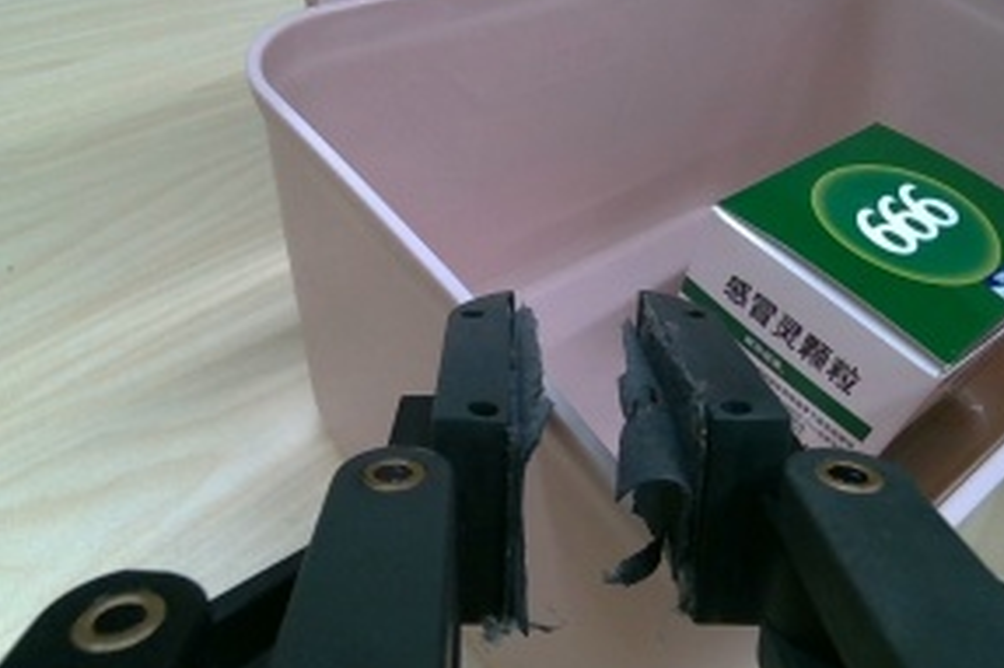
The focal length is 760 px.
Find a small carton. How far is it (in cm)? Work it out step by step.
Location: (872, 260)
Edges: (783, 172), (963, 363)
Size in pixels = sqrt((963 - 783)**2 + (363 - 172)**2) = 262 px
True size ~ 7.6 cm
Distance from the camera = focal length * true size / size in pixels = 760 * 7.6 / 262 = 22.0 cm
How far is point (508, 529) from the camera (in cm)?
7.9
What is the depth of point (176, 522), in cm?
21.8
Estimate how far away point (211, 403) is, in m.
0.25
